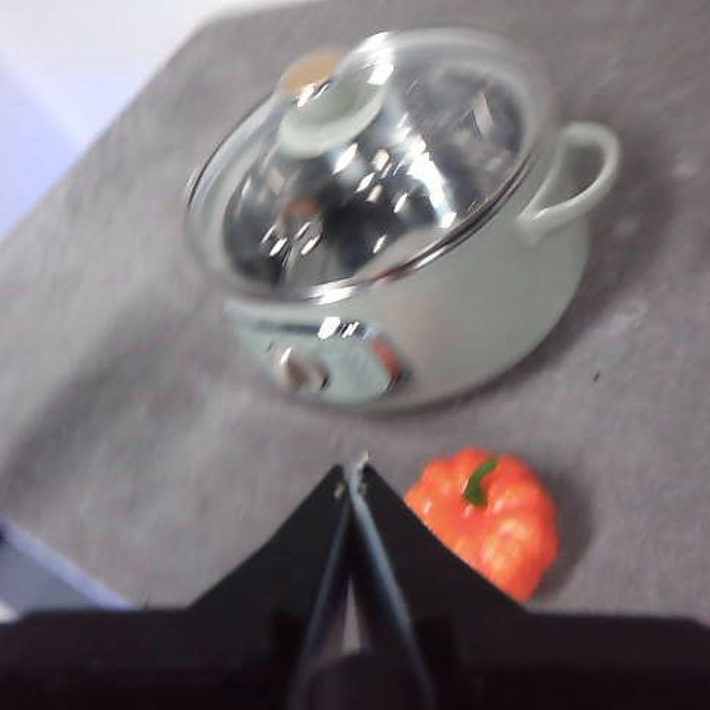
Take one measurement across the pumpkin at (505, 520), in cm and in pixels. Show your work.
Real size ≈ 7.9 cm
Edge pixels: (431, 461), (555, 560)
Size in pixels = √((555 - 431)² + (560 - 461)²) = 159 px
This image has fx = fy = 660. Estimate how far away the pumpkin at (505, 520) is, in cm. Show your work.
Distance = focal length × real size / size in pixels = 660 × 7.9 / 159 = 32.8 cm
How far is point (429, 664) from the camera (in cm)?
6.9
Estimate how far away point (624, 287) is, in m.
0.44
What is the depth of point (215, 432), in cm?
51.5
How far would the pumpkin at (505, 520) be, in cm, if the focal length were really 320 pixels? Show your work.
Distance = focal length × real size / size in pixels = 320 × 7.9 / 159 = 15.9 cm
